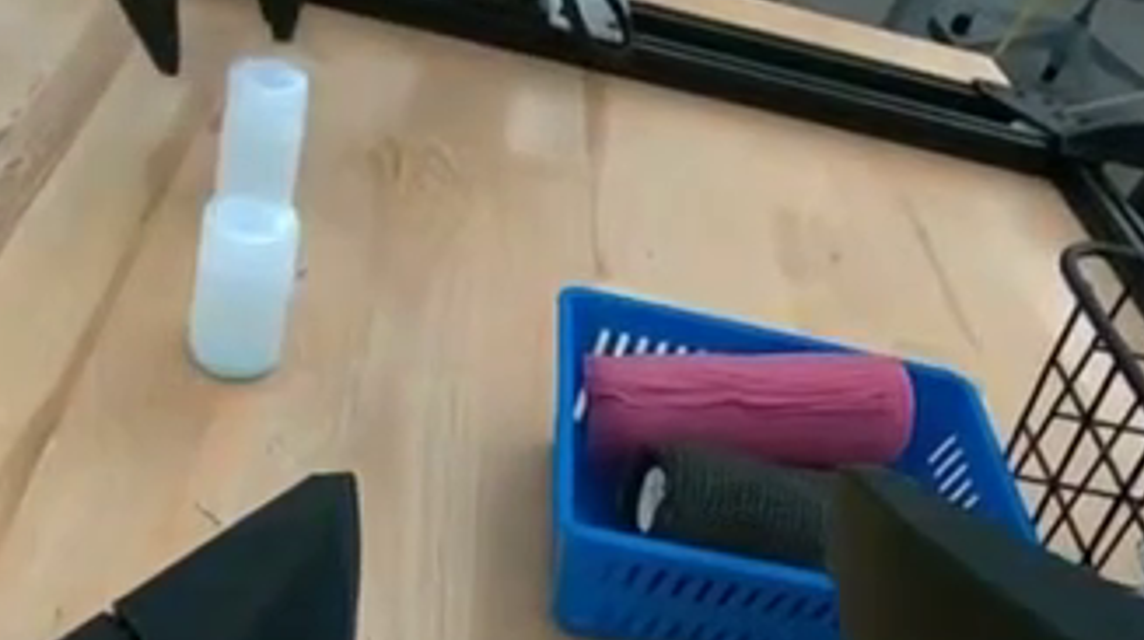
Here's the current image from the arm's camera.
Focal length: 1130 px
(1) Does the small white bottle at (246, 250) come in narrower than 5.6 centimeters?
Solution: yep
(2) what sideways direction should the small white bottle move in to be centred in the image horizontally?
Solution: right
